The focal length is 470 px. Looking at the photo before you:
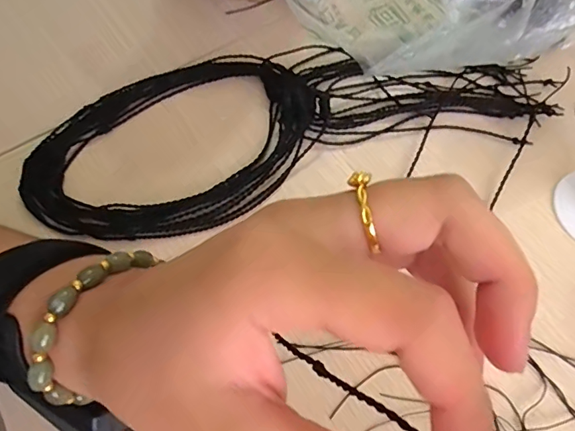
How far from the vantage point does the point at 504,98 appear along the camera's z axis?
31.8 centimetres

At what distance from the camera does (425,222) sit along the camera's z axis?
0.392 feet

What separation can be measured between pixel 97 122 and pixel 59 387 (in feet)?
0.692

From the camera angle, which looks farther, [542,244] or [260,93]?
[260,93]

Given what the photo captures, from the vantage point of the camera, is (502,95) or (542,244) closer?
(542,244)

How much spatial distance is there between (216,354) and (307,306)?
0.091 ft

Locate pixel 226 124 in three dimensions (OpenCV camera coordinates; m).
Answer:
(-0.042, -0.064, 0.326)

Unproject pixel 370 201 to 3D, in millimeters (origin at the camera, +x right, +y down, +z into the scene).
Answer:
(22, -4, 123)

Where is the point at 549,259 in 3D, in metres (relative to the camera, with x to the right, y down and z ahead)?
(0.149, 0.025, 0.265)

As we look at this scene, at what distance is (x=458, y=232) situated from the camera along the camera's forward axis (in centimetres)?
11.8

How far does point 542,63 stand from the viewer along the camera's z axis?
0.335 meters

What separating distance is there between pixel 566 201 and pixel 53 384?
284 millimetres

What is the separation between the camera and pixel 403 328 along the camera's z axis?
0.102 metres

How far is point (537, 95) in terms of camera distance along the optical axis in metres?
0.318

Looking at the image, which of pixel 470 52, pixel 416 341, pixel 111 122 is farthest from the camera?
pixel 111 122

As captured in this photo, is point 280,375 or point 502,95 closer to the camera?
point 280,375

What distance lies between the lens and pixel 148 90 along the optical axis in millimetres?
333

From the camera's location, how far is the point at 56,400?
0.159 meters

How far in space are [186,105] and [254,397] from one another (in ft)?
0.825

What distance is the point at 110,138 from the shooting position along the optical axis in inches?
12.65

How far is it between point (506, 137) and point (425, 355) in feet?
0.813

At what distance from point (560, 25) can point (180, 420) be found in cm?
27.1

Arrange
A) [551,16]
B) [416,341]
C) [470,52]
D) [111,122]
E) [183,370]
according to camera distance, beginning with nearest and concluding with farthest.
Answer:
[416,341]
[183,370]
[551,16]
[470,52]
[111,122]
